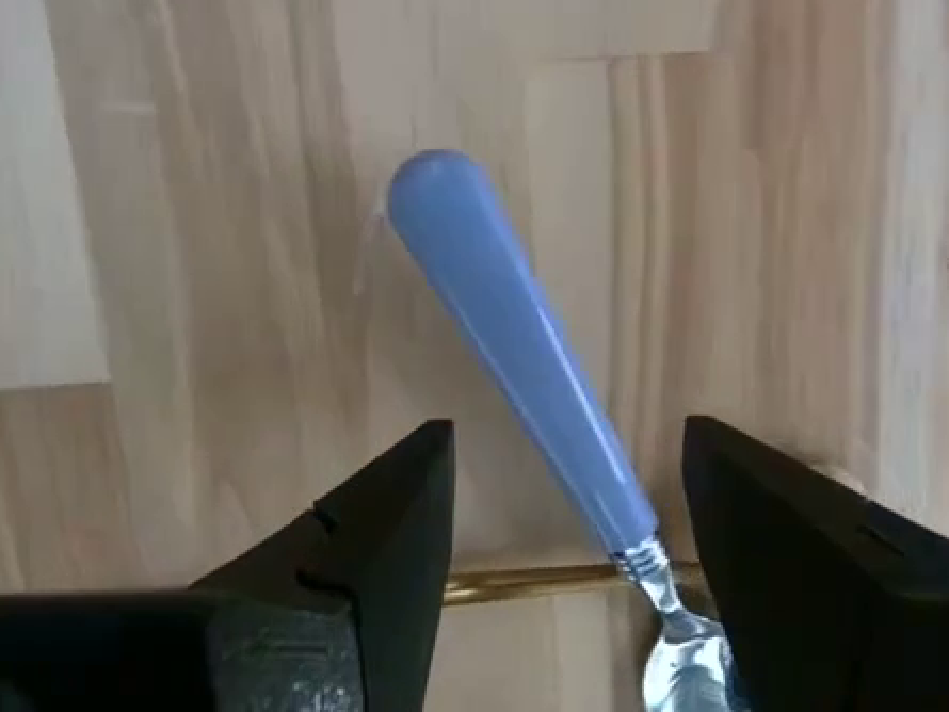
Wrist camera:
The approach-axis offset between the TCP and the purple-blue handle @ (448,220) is 3.6 centimetres.
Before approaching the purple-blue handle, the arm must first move 2.2 centimetres left and 2.9 centimetres up.
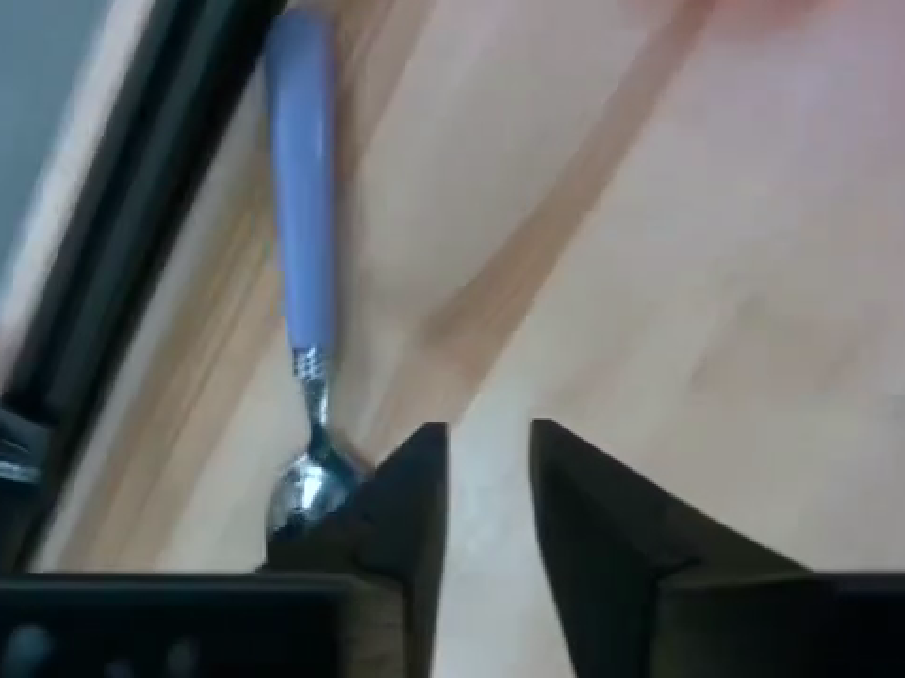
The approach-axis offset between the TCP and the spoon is 5.5 centimetres.
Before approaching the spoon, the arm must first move 4.3 centimetres left and 3.9 centimetres down.
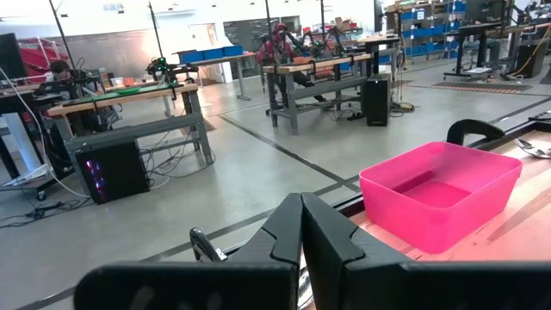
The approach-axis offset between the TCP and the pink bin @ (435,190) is 29.7 centimetres.
